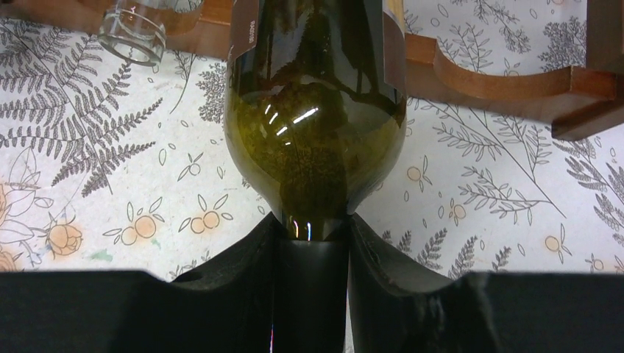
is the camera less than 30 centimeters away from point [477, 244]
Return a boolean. True
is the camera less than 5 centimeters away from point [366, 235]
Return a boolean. False
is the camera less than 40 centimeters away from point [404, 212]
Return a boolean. True
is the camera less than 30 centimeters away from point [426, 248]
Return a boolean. True
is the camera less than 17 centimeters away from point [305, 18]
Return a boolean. True
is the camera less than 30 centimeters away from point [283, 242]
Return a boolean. True
